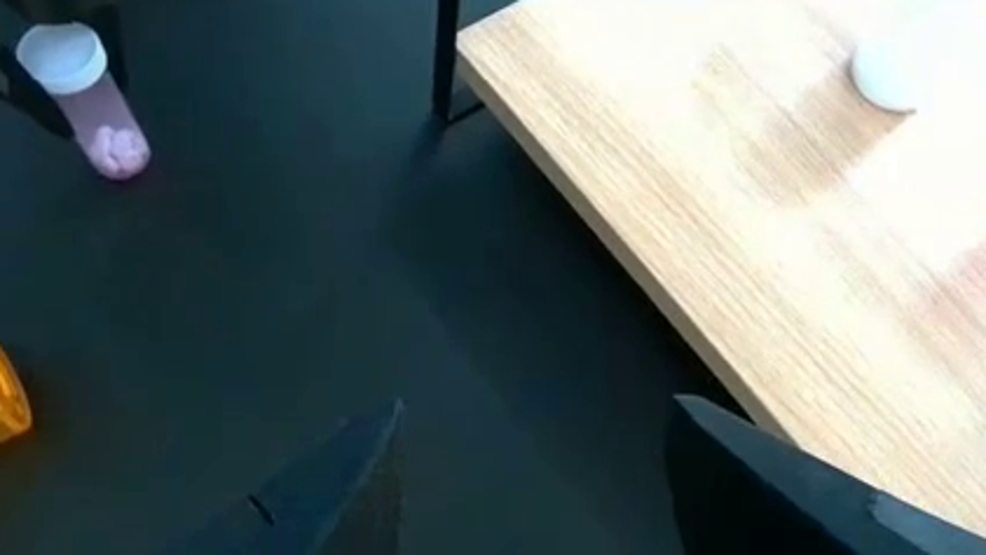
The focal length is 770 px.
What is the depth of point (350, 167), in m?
0.316
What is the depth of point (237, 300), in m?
0.289
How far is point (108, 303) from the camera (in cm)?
28.4
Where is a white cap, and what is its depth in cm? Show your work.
Position in the image: (59, 48)
Edges: (17, 59), (106, 59)
Span in pixels = 106 − 17 = 89 px
True span ≈ 2.7 cm
Depth = focal length × true span / span in pixels = 770 × 2.7 / 89 = 23.4 cm
